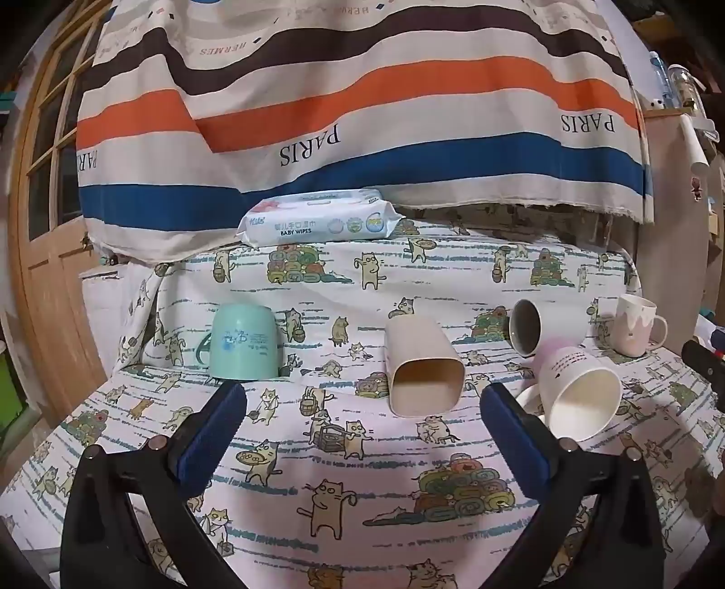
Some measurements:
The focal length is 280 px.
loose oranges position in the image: not in this picture
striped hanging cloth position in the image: <363, 113>
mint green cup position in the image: <243, 342>
